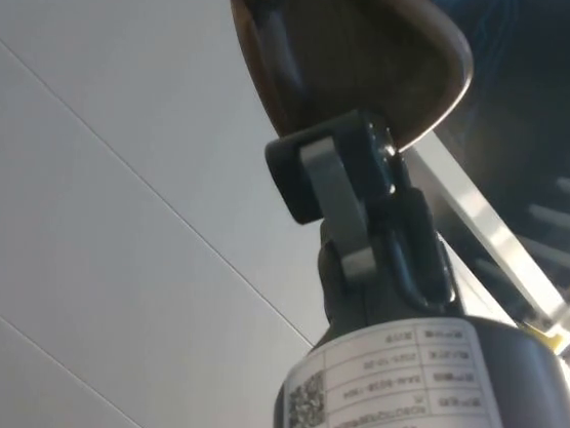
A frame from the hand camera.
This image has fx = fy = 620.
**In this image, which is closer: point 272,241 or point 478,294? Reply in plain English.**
Point 272,241, it seems.

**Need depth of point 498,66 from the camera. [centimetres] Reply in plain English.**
It's about 297 centimeters away.

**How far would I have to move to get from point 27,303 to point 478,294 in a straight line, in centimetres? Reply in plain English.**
Estimated: 125 centimeters.

